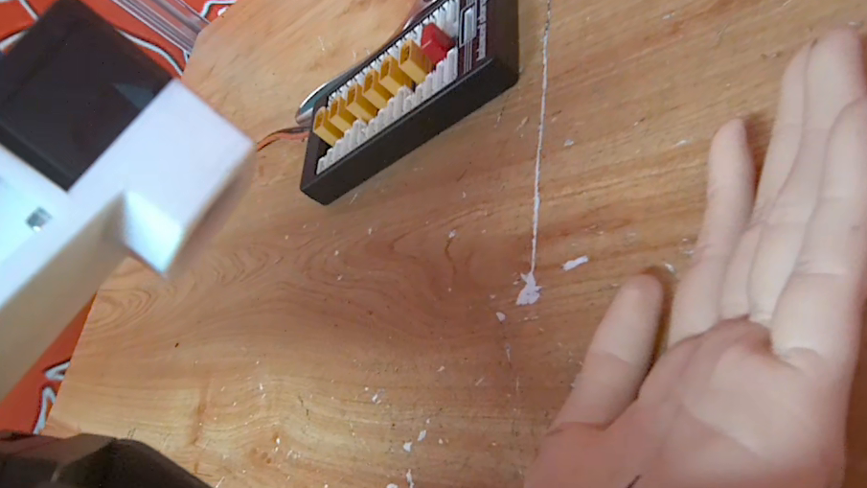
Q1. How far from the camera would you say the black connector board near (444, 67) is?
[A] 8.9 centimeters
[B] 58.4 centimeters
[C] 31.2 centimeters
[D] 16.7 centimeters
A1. C

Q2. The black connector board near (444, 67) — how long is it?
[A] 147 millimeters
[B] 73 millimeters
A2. A

